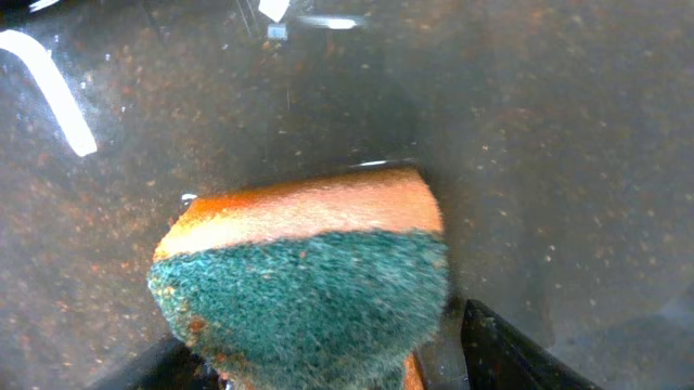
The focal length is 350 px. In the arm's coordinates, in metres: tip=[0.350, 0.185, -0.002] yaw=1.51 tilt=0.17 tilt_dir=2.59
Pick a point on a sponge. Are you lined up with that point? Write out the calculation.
Sponge: at (297, 275)
Going straight down, the gripper lands at: (344, 320)
Offset right in the picture: about -0.011 m
Offset up in the picture: about 0.027 m
Picture right, in the arm's axes = (cos(yaw), sin(yaw)) = (cos(1.51), sin(1.51)) = (0.061, 0.998)
Picture up, in the arm's axes = (-sin(yaw), cos(yaw)) = (-0.998, 0.061)
Move = offset right * picture right + offset up * picture up = -0.011 * (0.061, 0.998) + 0.027 * (-0.998, 0.061) = (-0.028, -0.009) m
New position = tip + move = (0.350, 0.185) + (-0.028, -0.009) = (0.322, 0.176) m
Distance to move = sqrt((-0.028)^2 + (-0.009)^2) = 0.029 m
Lined up (within 0.02 m)? 0.029 >= 0.02, so no
